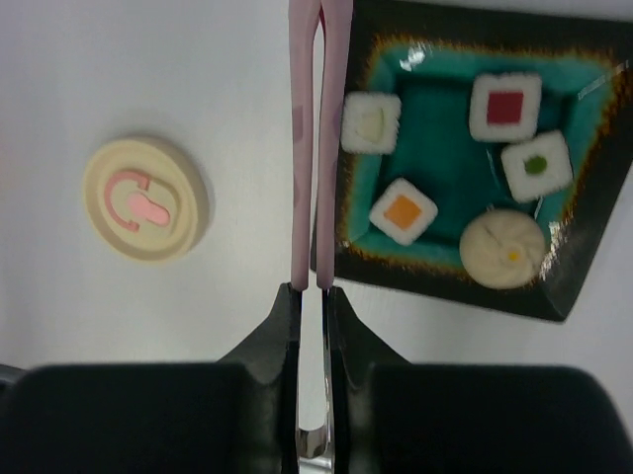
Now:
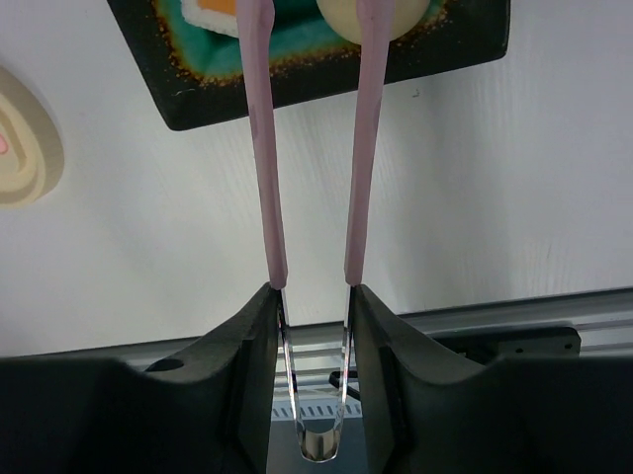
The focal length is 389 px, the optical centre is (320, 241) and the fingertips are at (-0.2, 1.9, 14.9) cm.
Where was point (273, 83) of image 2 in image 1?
[403, 274]
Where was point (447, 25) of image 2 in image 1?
[529, 291]
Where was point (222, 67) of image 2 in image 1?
[369, 247]
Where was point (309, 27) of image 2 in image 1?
[443, 250]
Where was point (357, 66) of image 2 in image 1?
[466, 289]
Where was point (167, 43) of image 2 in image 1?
[340, 217]
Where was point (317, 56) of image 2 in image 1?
[440, 271]
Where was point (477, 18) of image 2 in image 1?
[554, 295]
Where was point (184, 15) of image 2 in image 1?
[370, 216]
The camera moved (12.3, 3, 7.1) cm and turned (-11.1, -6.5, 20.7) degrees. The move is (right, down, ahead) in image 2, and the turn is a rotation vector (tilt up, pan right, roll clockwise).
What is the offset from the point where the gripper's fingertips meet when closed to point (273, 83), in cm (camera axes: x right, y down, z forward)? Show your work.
Same point in image 1: (403, 274)
Lens distortion: small
Without the rotation = (403, 274) rotated by (11.1, 6.5, -20.7) degrees = (444, 159)
Parallax in x = 444 - 273 = 171 px
Pixels from centre = 444 - 320 = 124 px
Depth = (focal length * move right - pixels from centre * move ahead) / parallax = (389 * 12.3 - 124 * 7.1) / 171 = (4784.7 - 880.4) / 171 = 3904.3 / 171 = 22.8 cm
Right of the camera = (x - centre x) * depth / focal length = (273 - 320) * 22.8 / 389 = -2.8 cm
Down from the camera = (y - centre y) * depth / focal length = (83 - 241) * 22.8 / 389 = -9.3 cm
From the fingertips = (right, down, depth) - fingertips = (-2.8, -9.3, 22.8) - (-0.2, 1.9, 14.9) = (-2.6, -11.2, 7.9) cm
Is that point where the fingertips would close? no
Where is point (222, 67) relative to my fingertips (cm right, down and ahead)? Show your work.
Same point in image 1: (369, 247)
Lens distortion: small
Without the rotation = (369, 247) rotated by (11.1, 6.5, -20.7) degrees = (400, 145)
Parallax in x = 400 - 222 = 178 px
Pixels from centre = 400 - 320 = 80 px
Depth = (focal length * move right - pixels from centre * move ahead) / parallax = (389 * 12.3 - 80 * 7.1) / 178 = (4784.7 - 568) / 178 = 4216.7 / 178 = 23.7 cm
Right of the camera ~ -6.1 cm
Down from the camera ~ -10.7 cm
From the fingertips = (right, down, depth) - fingertips = (-6.1, -10.7, 23.7) - (-0.2, 1.9, 14.9) = (-5.9, -12.6, 8.8) cm
Is that point where the fingertips would close? no
